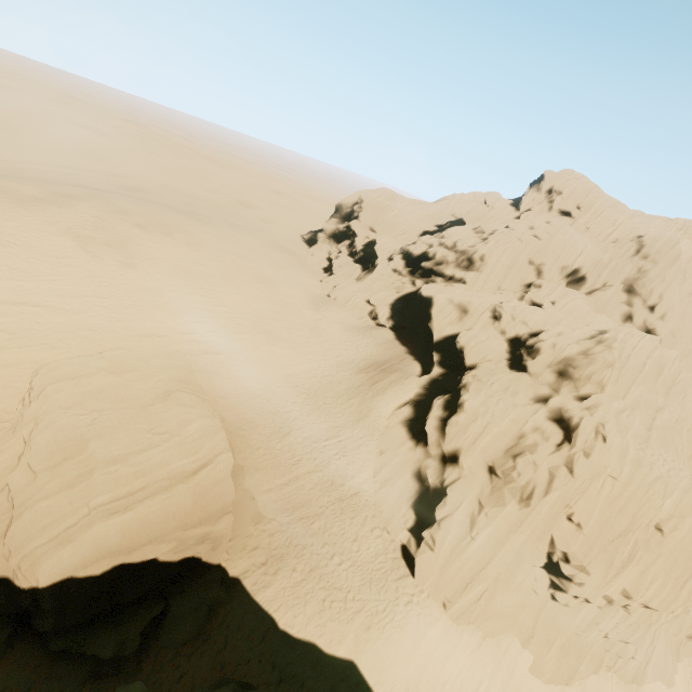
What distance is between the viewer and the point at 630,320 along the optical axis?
38.5m

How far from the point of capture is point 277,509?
19234 mm

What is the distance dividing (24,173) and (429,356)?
6719 centimetres

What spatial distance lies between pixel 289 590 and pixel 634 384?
24936mm

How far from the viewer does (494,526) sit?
1798cm

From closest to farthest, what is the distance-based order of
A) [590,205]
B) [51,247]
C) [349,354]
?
[51,247], [349,354], [590,205]

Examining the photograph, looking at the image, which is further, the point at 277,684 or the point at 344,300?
the point at 344,300

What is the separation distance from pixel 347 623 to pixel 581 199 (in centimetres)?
5560

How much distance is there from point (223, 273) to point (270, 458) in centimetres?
2095

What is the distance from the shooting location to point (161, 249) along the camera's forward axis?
103 feet

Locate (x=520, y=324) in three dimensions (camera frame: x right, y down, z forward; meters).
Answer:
(16.31, -1.97, 32.31)

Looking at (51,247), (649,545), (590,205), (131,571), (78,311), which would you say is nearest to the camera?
(131,571)

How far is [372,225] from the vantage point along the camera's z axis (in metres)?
61.3

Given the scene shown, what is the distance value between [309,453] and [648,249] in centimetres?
4431

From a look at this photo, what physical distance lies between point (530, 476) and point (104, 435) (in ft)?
68.1

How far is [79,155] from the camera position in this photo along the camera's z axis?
7862 centimetres

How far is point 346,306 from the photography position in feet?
152

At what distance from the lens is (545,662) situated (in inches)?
663

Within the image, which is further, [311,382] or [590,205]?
[590,205]

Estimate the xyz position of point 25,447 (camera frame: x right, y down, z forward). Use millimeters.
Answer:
(-11850, 3737, 12789)

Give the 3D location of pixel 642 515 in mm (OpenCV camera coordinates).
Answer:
(15119, 8620, 17625)

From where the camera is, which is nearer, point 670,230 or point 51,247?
point 51,247

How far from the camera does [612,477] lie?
18.4 meters
